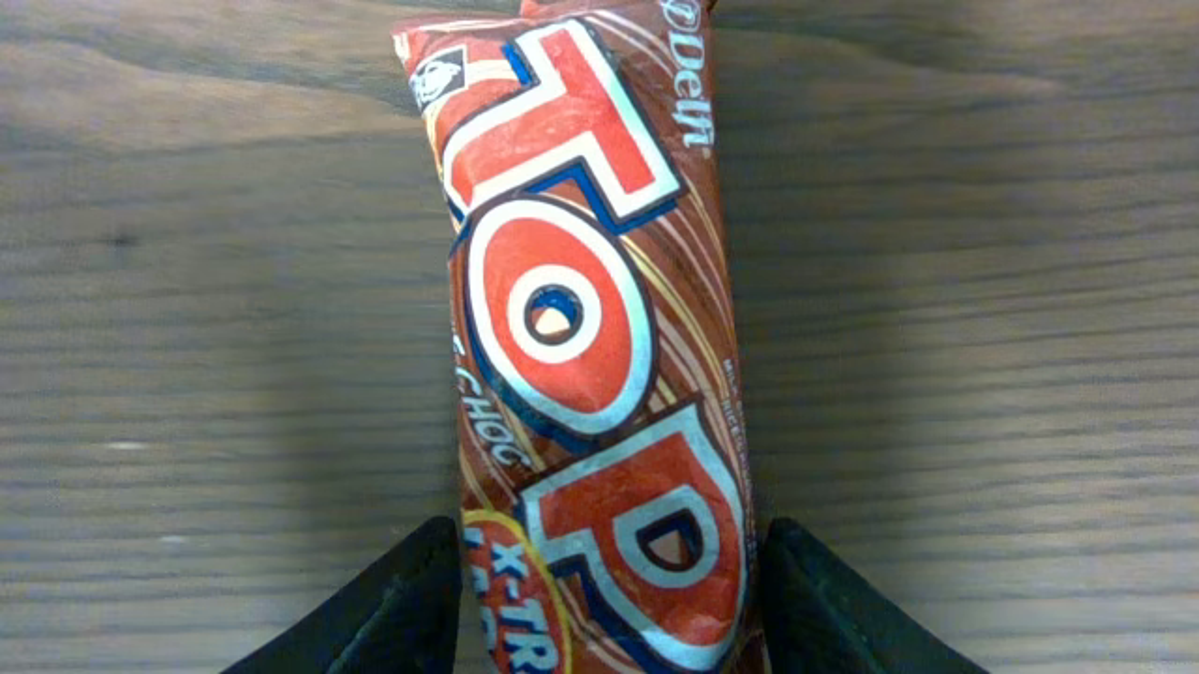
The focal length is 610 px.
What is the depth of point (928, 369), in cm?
9.8
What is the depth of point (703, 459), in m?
0.075
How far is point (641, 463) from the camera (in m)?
0.074
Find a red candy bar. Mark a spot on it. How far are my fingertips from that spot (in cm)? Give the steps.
Where the fingertips would meet: at (599, 553), depth ≈ 9.5 cm
Red candy bar: at (564, 92), depth ≈ 7.9 cm
Ahead = object depth - fingertip depth = 7.9 - 9.5 = -1.6 cm
Right of the fingertips ≈ -0.4 cm
Down from the fingertips ≈ -6.6 cm
Distance = √(ahead² + right² + down²) = √((-1.6)² + (-0.4)² + (-6.6)²) = 6.8 cm
